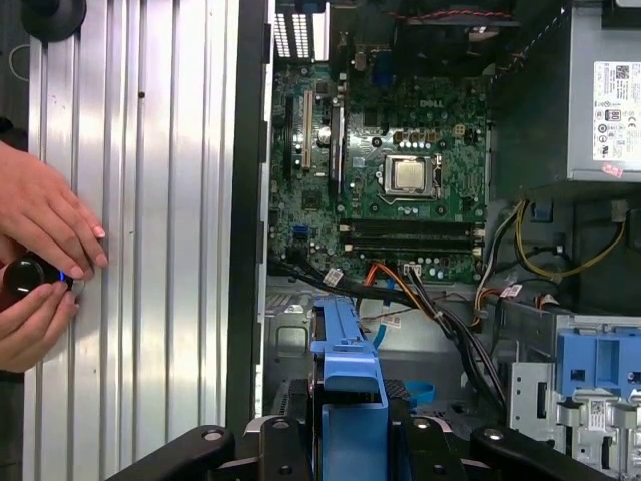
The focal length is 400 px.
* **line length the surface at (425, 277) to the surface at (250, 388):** 24.0 cm.
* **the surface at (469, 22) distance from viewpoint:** 30.8 cm.
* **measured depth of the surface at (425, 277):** 45.0 cm.
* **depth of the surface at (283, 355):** 47.0 cm.
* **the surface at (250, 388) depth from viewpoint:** 29.7 cm.
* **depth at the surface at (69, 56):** 47.9 cm.
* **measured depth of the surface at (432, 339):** 47.1 cm.
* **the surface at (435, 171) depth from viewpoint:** 45.0 cm.
